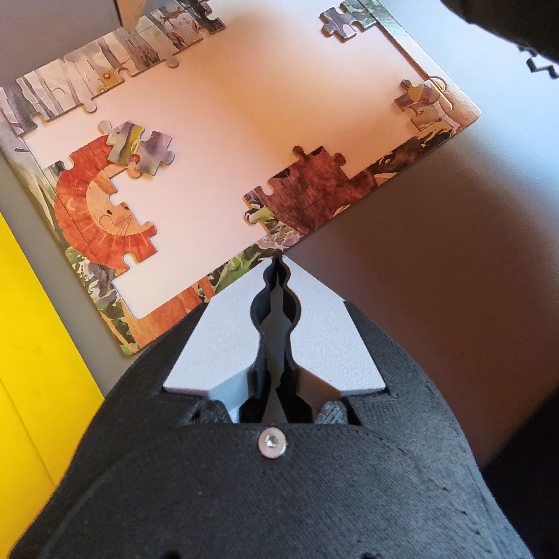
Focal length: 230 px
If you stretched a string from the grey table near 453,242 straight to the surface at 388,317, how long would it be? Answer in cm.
7.1
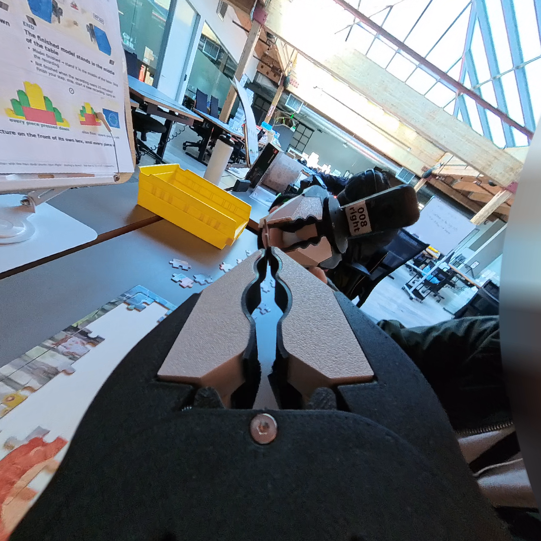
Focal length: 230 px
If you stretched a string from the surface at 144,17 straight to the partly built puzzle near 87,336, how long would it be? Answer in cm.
653.5
